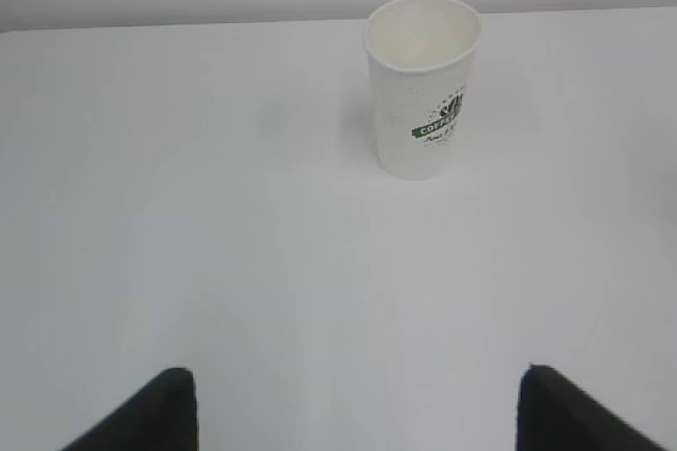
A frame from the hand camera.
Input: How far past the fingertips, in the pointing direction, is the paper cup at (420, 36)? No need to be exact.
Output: About 39 centimetres
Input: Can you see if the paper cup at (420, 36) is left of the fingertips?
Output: No
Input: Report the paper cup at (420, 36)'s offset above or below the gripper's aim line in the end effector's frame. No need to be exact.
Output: Up by 6 centimetres
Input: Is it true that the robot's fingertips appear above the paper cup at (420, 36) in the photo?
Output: No
